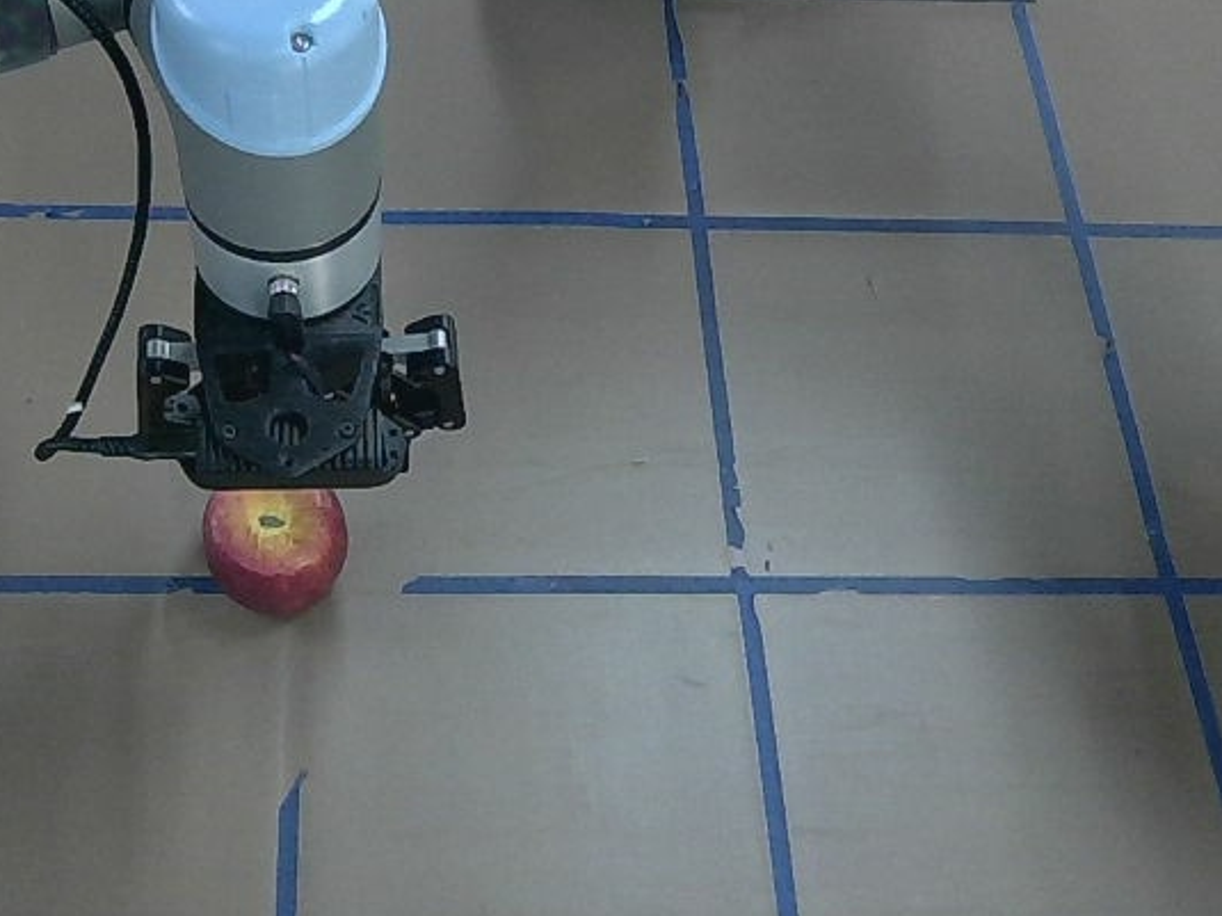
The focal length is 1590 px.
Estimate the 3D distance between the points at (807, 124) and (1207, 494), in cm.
32.7
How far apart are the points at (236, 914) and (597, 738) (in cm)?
20.0
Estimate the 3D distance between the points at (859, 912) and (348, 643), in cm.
28.6
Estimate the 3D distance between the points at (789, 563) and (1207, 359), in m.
0.30
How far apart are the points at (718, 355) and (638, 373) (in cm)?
5.0
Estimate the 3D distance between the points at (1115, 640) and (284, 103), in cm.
58.9
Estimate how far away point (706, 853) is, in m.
0.79
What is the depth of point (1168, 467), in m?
0.91
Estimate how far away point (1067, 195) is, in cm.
99.9
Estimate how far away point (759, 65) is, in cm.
104.4
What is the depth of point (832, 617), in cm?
86.1
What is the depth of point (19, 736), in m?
0.81
